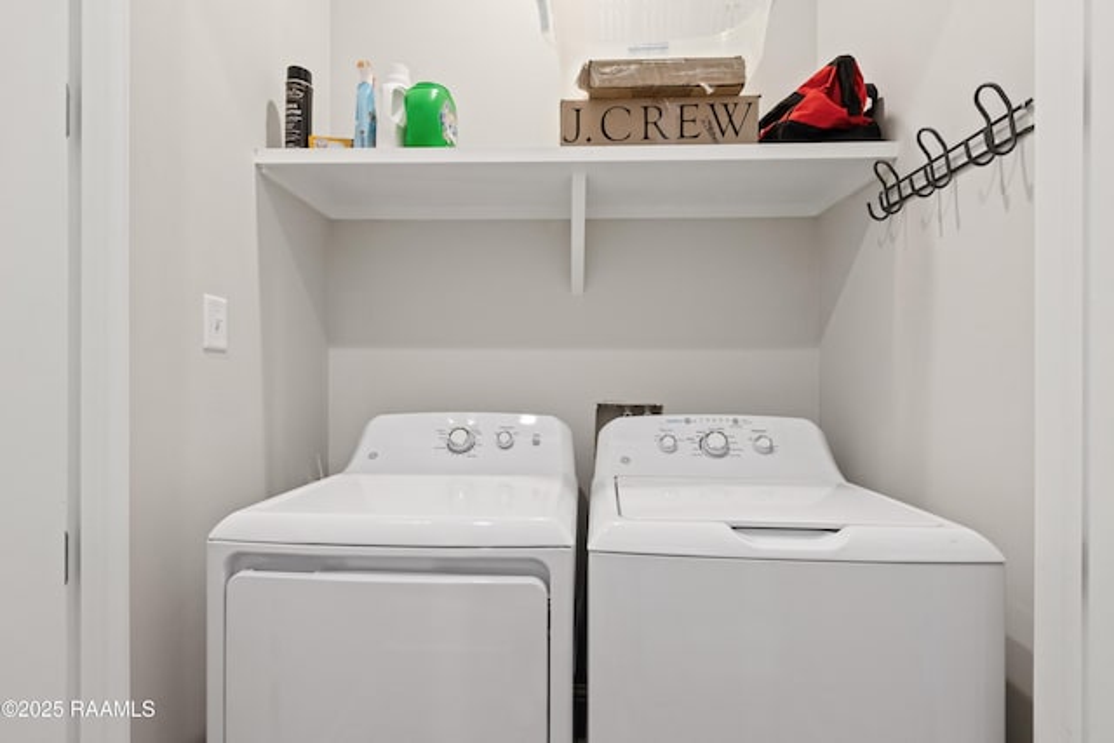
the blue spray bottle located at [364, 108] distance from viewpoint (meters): 1.6
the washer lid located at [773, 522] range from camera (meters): 1.2
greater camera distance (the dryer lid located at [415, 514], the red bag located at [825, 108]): red bag
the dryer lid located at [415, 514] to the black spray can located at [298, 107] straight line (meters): 1.0
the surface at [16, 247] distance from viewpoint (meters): 1.1
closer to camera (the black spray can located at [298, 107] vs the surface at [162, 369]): surface at [162, 369]
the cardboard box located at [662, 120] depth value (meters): 1.6
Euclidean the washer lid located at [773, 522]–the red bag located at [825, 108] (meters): 0.9
